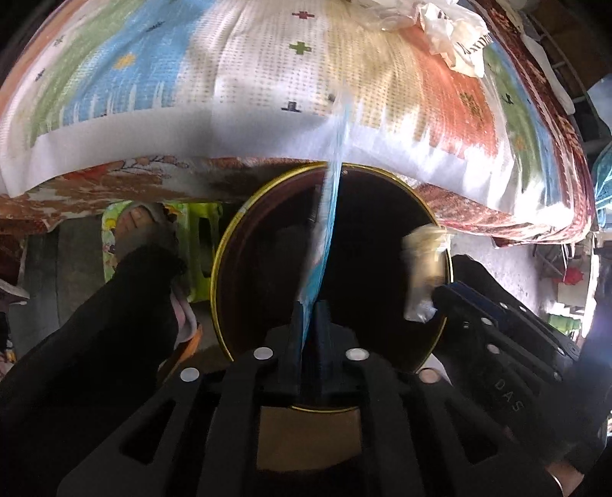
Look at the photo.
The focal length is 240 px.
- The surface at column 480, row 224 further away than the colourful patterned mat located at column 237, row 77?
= Yes.
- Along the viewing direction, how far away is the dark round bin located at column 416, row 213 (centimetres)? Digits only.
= 22.7
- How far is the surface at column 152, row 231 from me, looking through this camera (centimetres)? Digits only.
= 33.8
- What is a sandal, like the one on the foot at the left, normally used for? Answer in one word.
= Walking
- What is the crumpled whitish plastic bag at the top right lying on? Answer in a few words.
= The colourful patterned cloth
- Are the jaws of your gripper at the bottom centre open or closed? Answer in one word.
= Closed
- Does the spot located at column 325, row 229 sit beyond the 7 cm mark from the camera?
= Yes.
